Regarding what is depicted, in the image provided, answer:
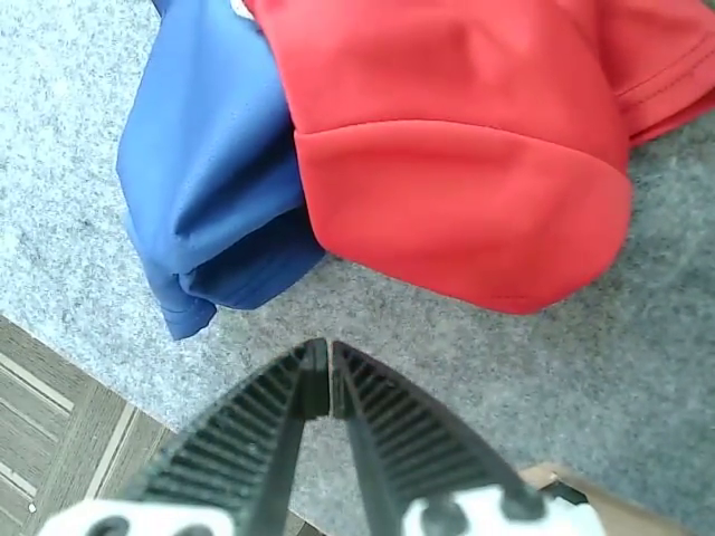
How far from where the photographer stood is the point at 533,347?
22.5 centimetres

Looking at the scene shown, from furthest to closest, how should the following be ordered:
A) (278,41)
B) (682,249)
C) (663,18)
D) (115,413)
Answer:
(115,413) > (682,249) > (663,18) > (278,41)

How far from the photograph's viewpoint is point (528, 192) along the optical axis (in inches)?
6.07

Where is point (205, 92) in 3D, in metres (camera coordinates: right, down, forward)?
(-0.046, -0.055, 0.156)

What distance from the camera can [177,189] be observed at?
14.9cm

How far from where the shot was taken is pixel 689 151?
0.21m

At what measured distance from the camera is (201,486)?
0.08 meters

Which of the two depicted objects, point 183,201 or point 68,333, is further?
point 68,333

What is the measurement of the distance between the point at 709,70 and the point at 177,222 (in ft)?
0.63

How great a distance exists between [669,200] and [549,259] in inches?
3.37

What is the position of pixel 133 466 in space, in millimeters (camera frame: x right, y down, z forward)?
(-470, 417, 1073)

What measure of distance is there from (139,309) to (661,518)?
0.892ft

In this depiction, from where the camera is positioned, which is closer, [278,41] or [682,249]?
[278,41]

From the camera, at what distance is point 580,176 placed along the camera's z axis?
0.16 m

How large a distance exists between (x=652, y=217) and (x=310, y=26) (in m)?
0.16

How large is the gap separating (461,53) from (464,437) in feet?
0.37

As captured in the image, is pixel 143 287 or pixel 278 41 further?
pixel 143 287

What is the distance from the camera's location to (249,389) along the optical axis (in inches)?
4.36

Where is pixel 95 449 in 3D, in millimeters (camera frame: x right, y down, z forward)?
(-561, 389, 1093)

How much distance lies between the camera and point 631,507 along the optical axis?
8.52 inches

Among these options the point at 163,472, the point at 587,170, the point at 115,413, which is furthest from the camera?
the point at 115,413

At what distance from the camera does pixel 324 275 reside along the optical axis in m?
0.25
